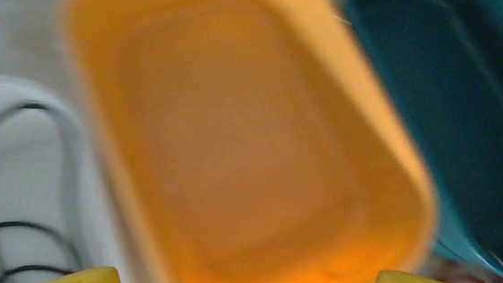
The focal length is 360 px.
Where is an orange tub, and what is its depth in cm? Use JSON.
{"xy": [271, 182], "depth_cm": 25.6}
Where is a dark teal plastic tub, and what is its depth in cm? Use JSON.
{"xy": [442, 11], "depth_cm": 32.1}
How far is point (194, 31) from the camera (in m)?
0.275
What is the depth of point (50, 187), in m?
0.230
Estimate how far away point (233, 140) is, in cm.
25.9
